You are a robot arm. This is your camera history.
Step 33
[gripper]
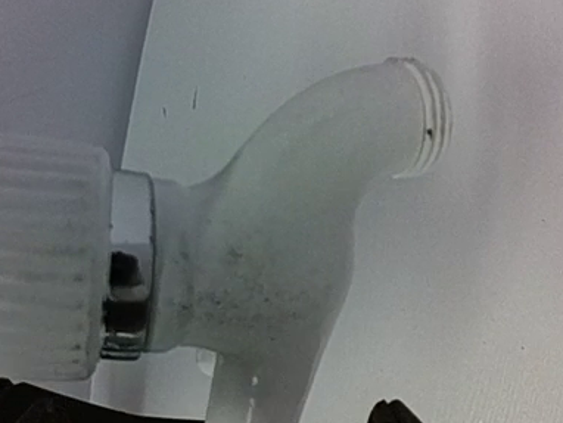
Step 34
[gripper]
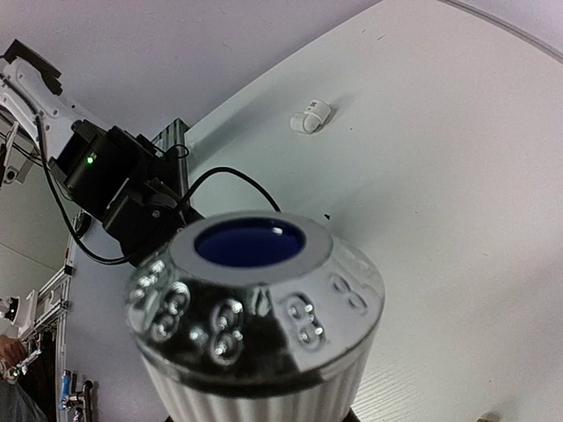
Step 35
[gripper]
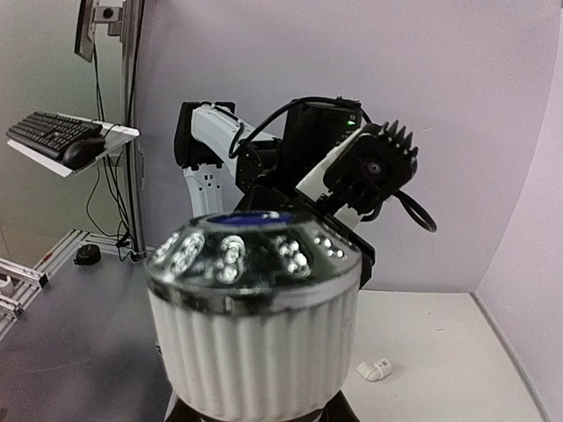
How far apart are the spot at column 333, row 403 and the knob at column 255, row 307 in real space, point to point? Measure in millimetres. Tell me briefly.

Approximately 40 mm.

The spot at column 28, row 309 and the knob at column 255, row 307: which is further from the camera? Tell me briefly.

My answer is the spot at column 28, row 309.

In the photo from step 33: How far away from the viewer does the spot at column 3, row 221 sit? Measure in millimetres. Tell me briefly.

Roughly 67 mm from the viewpoint.

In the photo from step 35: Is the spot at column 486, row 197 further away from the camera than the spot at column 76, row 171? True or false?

true

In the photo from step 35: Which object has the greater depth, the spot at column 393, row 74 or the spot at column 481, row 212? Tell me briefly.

The spot at column 481, row 212, by depth.

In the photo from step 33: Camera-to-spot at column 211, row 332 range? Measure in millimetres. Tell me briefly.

Somewhere near 82 mm.

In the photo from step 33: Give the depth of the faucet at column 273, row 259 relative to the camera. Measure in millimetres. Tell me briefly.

About 84 mm from the camera.

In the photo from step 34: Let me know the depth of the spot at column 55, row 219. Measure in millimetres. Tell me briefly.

Estimated at 1326 mm.

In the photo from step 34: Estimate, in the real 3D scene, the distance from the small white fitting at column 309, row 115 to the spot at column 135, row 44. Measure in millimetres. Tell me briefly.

About 454 mm, straight-line.

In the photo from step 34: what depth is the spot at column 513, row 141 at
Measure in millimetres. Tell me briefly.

Estimated at 303 mm.

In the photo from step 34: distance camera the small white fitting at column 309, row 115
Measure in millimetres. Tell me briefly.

Looks like 479 mm.

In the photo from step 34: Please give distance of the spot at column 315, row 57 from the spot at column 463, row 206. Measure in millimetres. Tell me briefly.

It comes to 474 mm.

